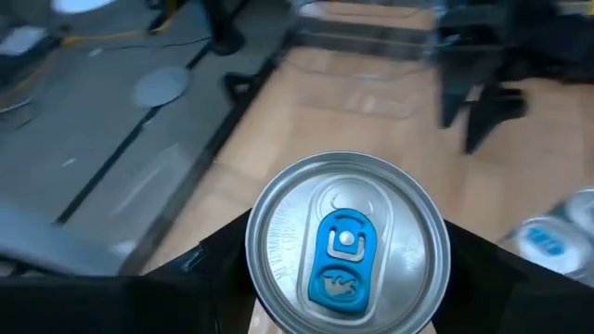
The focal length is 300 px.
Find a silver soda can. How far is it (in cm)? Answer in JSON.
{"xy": [347, 241], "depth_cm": 7.7}
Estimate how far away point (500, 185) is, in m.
0.410
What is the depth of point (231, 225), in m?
0.087
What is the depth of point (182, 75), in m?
2.034
